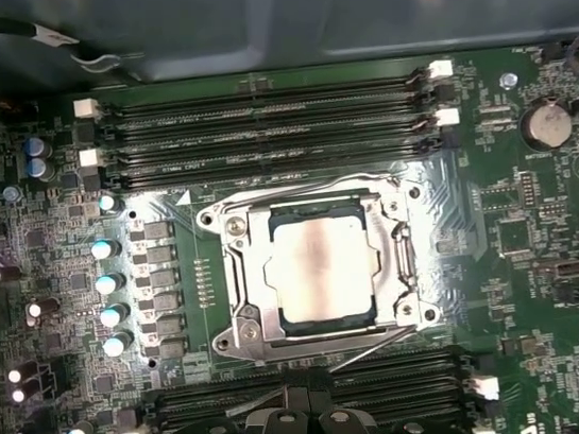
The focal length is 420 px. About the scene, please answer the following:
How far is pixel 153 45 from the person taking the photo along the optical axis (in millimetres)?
164

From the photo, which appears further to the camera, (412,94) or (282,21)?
(412,94)

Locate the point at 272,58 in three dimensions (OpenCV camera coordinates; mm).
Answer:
(-8, -69, 186)

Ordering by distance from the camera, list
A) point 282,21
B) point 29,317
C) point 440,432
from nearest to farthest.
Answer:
1. point 440,432
2. point 282,21
3. point 29,317

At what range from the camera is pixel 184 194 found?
18.7 centimetres

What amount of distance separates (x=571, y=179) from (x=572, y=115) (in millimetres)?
31

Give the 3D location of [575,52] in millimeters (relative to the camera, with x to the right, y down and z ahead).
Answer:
(135, -78, 201)

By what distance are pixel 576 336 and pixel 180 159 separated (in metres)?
0.204

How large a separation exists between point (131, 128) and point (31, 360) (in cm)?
11.1

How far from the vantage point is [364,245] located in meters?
0.185

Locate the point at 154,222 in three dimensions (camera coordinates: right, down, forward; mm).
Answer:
(-59, 2, 181)

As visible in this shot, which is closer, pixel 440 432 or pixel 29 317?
pixel 440 432

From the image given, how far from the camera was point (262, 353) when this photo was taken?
18.5 cm

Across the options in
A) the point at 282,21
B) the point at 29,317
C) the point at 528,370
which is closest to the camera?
the point at 282,21

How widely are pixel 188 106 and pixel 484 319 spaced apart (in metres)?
0.168

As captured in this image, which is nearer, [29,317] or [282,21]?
[282,21]

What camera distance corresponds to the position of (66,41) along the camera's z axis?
14.6cm

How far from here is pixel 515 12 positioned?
0.566 feet

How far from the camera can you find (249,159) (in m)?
0.189

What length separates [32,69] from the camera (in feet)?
0.533

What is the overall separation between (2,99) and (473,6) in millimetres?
189

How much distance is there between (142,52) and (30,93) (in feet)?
0.191

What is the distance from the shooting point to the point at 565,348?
0.653ft
